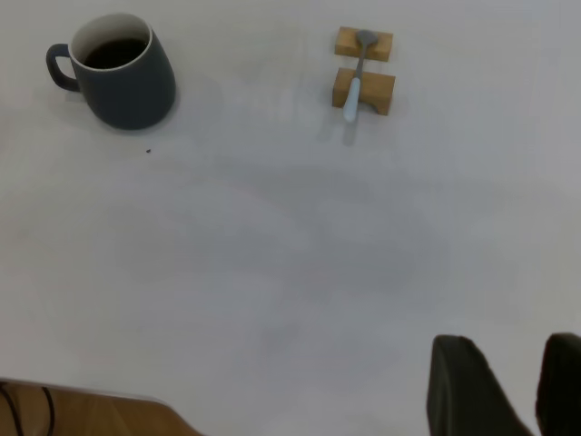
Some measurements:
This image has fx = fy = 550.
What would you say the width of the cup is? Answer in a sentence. The real width of the cup is roughly 89 millimeters.
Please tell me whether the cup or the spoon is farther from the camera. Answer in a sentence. When the cup and the spoon are compared by camera distance, the farther is the spoon.
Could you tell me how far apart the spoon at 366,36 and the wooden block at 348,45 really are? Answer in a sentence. The spoon at 366,36 and the wooden block at 348,45 are 23 millimeters apart.
